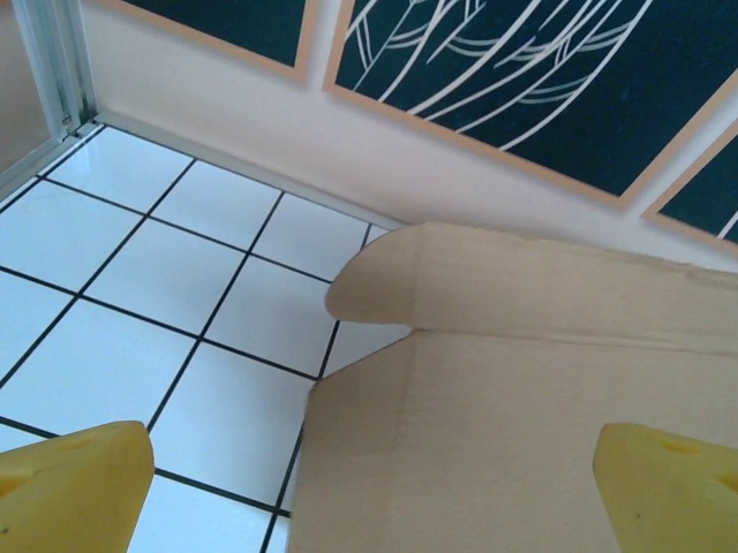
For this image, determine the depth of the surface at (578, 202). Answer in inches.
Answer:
Roughly 18.6 in.
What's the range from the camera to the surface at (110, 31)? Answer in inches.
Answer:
Roughly 17.7 in.
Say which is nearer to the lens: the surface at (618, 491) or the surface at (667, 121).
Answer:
The surface at (618, 491).
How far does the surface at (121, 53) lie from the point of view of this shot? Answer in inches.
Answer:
Roughly 18.3 in.
